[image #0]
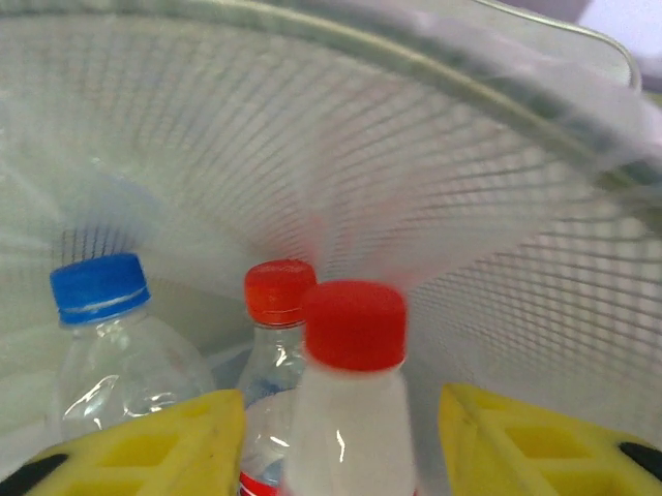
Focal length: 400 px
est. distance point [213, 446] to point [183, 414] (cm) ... 1
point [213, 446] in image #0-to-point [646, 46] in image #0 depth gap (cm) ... 30
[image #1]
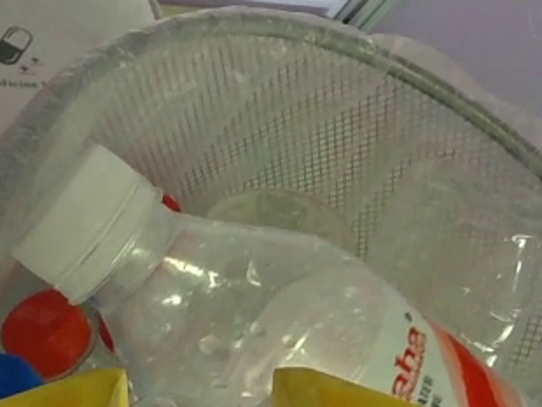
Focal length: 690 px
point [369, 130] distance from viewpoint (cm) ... 28
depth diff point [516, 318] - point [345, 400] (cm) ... 21
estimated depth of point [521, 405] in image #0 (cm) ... 8
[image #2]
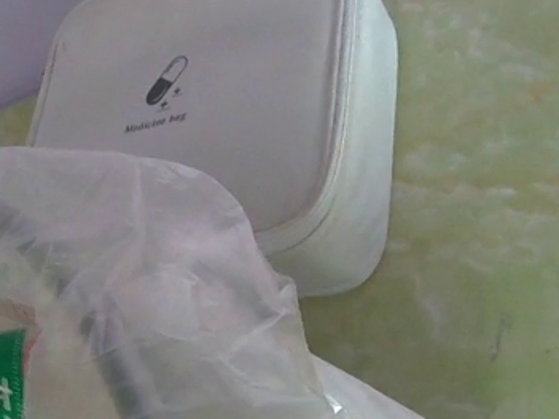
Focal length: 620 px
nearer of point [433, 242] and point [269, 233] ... point [269, 233]
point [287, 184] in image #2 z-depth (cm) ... 33
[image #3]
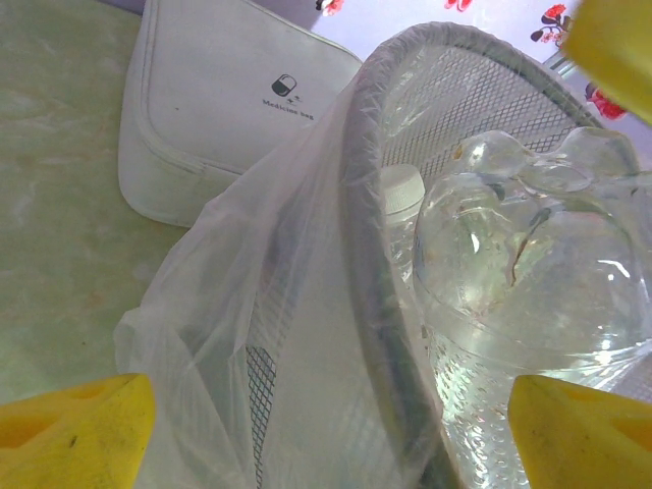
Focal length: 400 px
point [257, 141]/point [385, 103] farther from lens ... point [257, 141]
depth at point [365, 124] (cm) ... 10
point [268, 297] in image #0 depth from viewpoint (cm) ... 15
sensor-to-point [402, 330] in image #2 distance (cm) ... 37
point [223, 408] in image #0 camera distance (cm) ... 8
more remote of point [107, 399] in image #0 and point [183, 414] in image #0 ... point [107, 399] in image #0
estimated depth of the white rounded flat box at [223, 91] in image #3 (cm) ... 34
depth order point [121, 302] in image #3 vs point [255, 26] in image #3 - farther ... point [255, 26] in image #3
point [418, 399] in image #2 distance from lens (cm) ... 35
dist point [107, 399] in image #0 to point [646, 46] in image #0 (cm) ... 50
